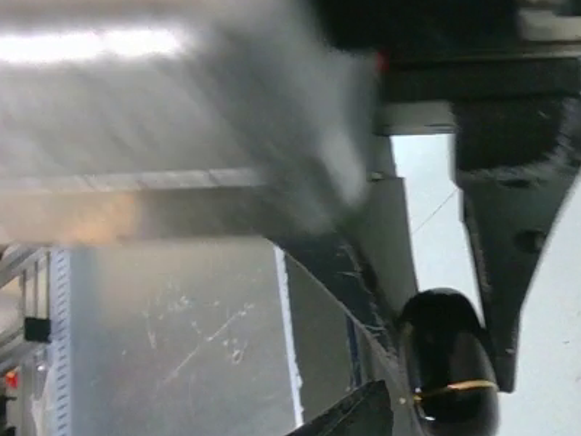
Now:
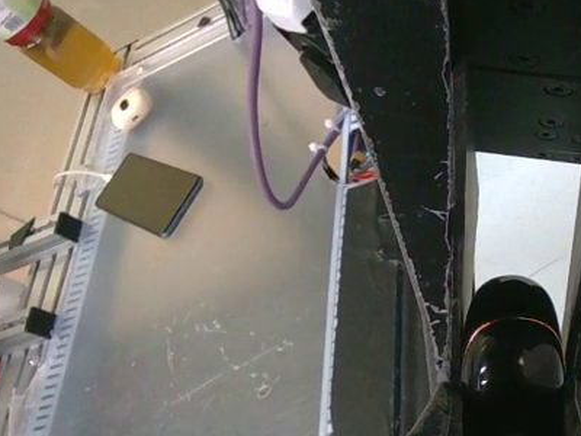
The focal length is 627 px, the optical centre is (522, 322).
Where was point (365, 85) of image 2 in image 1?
moved
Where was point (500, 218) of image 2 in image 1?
[416, 138]
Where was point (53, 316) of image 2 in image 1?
[47, 321]
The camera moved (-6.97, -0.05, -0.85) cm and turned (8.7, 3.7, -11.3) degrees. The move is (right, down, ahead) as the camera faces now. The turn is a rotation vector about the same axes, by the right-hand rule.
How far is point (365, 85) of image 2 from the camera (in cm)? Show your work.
Same point in image 1: it moved, so can't triangulate
Estimated depth ≈ 10.4 cm
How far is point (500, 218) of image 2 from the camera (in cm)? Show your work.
Same point in image 1: (416, 138)
Lens distortion: small
Corrected for the turn = (416, 138) rotated by (-8.7, -3.7, 11.3) degrees = (407, 215)
Disparity in x = 407 - 500 = -93 px
Pixels from centre = 407 - 522 = -115 px
Depth = (focal length × move right - pixels from centre × move ahead) / disparity = (627 × (-6.97) - (-115) × (-0.85)) / (-93) = (-4370.19 - 97.75) / (-93) = -4467.94 / (-93) = 48.0 cm
